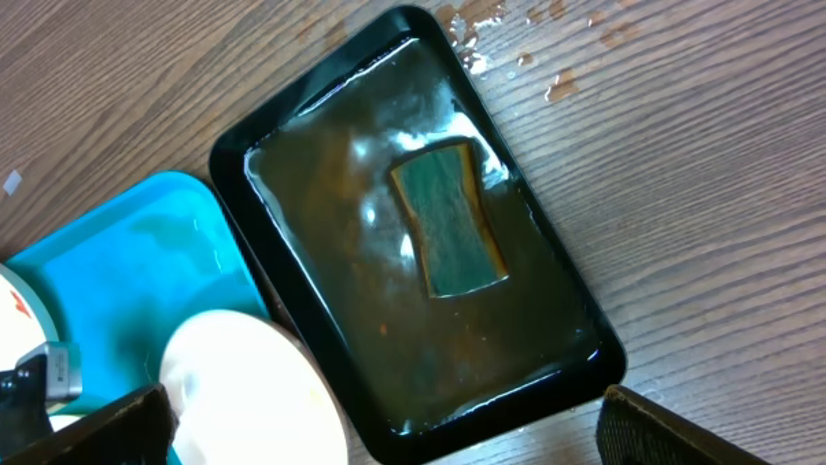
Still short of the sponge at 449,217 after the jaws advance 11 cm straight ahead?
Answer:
Yes
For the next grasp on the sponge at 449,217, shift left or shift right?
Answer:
Right
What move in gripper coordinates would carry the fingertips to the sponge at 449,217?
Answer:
4.5 cm to the right, 4.2 cm down, 22.4 cm forward
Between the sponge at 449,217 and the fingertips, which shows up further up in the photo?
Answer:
The sponge at 449,217
